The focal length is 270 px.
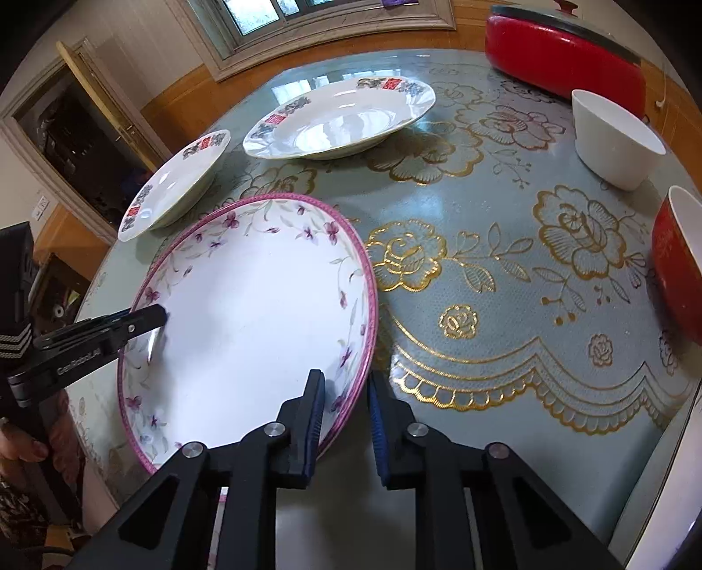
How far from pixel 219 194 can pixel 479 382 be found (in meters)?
0.323

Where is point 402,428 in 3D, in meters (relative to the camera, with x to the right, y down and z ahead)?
(0.019, 0.041, 0.082)

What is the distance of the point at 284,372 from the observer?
5.82 inches

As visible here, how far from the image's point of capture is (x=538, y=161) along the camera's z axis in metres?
0.179

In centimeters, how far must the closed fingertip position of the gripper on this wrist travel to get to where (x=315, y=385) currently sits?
2.7

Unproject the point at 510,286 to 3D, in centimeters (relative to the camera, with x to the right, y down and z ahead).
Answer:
(10.0, -1.2, 14.2)

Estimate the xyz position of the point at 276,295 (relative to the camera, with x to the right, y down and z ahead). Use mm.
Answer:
(-45, -7, 172)

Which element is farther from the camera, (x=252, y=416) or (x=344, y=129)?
(x=344, y=129)

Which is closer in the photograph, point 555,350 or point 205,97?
point 555,350

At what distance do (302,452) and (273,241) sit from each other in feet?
0.502

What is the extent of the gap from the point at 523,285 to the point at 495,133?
189 millimetres

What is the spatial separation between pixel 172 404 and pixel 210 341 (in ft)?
0.189

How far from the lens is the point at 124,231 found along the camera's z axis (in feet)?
0.856

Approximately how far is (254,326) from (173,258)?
117 millimetres

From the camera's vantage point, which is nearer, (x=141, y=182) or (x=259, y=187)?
(x=259, y=187)

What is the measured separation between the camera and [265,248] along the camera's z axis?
190 mm

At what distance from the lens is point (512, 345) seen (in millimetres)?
128

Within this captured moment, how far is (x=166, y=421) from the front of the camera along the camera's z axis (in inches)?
5.94

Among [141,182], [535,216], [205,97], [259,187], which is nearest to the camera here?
[535,216]

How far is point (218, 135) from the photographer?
301mm

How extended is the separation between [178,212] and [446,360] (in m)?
0.310

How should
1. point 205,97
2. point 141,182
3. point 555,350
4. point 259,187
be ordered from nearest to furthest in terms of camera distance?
point 555,350, point 259,187, point 205,97, point 141,182

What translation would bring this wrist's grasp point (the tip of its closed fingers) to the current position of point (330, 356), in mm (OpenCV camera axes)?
(-9, -10, 11)

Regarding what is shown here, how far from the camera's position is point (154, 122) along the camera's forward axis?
1.495 m

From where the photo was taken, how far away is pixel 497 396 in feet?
0.391

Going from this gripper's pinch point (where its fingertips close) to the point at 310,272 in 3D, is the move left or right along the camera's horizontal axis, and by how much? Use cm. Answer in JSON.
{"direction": "left", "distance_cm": 2.3}

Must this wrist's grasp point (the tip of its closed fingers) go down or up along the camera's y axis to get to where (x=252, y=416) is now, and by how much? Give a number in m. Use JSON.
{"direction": "down", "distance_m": 0.027}
